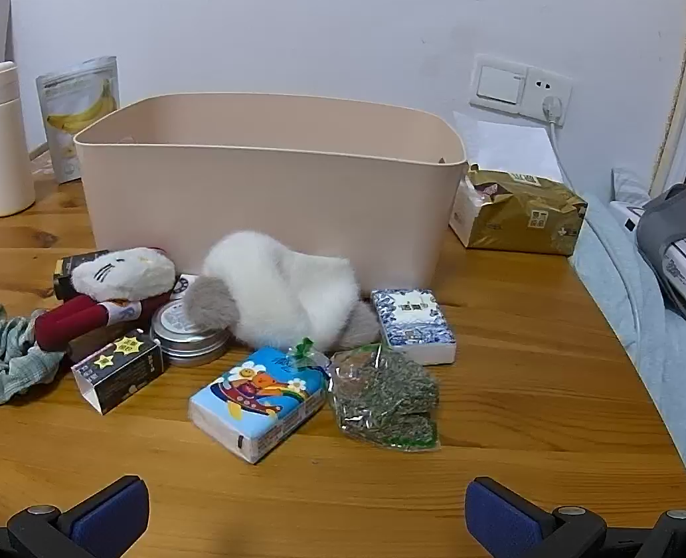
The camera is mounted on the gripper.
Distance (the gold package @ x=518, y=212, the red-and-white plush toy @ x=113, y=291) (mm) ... 368
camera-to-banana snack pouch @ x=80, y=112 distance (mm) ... 550
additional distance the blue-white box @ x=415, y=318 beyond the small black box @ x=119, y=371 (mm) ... 72
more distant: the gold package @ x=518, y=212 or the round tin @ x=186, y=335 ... gold package
